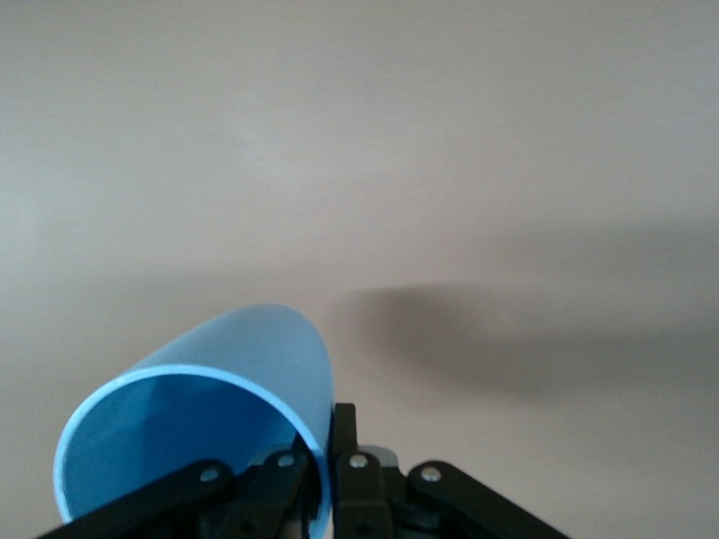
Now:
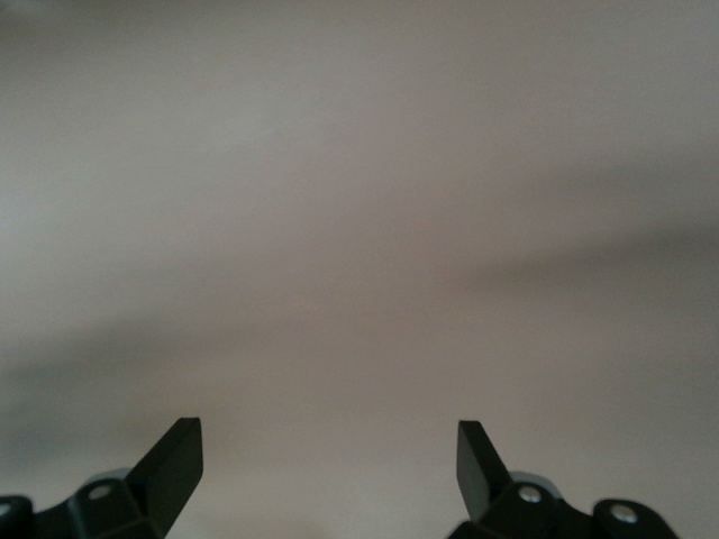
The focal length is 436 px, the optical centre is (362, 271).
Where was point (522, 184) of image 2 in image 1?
[606, 257]
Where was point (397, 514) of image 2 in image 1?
out of view
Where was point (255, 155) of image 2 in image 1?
[175, 162]
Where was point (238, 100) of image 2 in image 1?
[157, 74]
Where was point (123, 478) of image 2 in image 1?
on the gripper
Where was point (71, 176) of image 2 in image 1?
out of view
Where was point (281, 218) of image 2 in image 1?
[205, 264]
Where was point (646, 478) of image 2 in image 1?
out of view
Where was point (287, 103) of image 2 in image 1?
[229, 85]
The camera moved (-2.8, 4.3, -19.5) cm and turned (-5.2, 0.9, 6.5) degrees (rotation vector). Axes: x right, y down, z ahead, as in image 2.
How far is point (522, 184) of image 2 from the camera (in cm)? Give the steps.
In image 1: (606, 257)
Lens distortion: small
With the camera's turn undone = (606, 257) rotated by (5.2, -0.9, -6.5) degrees = (594, 190)
Shift in x = 594 - 522 = 72 px
Pixels from centre = 594 - 362 = 232 px
Depth = (focal length * move right - pixels from centre * move ahead) / shift = (436 * (-2.8) - 232 * (-19.5)) / 72 = (-1220.8 - (-4524)) / 72 = 3303.2 / 72 = 45.9 cm
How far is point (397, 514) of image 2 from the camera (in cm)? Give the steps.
In image 1: out of view, so can't triangulate
Estimated depth ~ 62.1 cm
